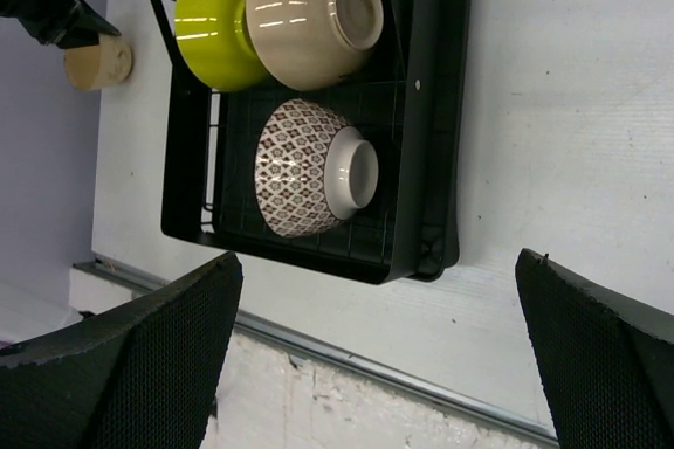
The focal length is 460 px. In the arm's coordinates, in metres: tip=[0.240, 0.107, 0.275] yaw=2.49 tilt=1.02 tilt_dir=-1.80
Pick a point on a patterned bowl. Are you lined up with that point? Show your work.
Patterned bowl: pixel (316, 165)
Going straight down, the gripper lands at: (562, 220)
Error right in the picture ≈ -0.139 m
Error up in the picture ≈ 0.040 m
Picture right, in the arm's axes = (cos(yaw), sin(yaw)) = (cos(2.49), sin(2.49)) = (-0.795, 0.606)
Picture up, in the arm's axes = (-sin(yaw), cos(yaw)) = (-0.606, -0.795)
Move = error right × picture right + error up × picture up = -0.139 × (-0.795, 0.606) + 0.040 × (-0.606, -0.795) = (0.086, -0.116) m
Target = tip + move = (0.240, 0.107) + (0.086, -0.116) = (0.326, -0.009) m
Length of the move = √(0.086² + (-0.116)²) = 0.144 m
Lined up (within 0.02 m)? 0.144 ≥ 0.02, so no
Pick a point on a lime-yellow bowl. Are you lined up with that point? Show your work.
Lime-yellow bowl: pixel (217, 50)
Going straight down, the gripper lands at: (562, 220)
Error right in the picture ≈ -0.250 m
Error up in the picture ≈ 0.143 m
Picture right, in the arm's axes = (cos(yaw), sin(yaw)) = (cos(2.49), sin(2.49)) = (-0.795, 0.606)
Picture up, in the arm's axes = (-sin(yaw), cos(yaw)) = (-0.606, -0.795)
Move = error right × picture right + error up × picture up = -0.250 × (-0.795, 0.606) + 0.143 × (-0.606, -0.795) = (0.112, -0.265) m
Target = tip + move = (0.240, 0.107) + (0.112, -0.265) = (0.352, -0.158) m
Length of the move = √(0.112² + (-0.265)²) = 0.288 m
Lined up (within 0.02 m)? 0.288 ≥ 0.02, so no
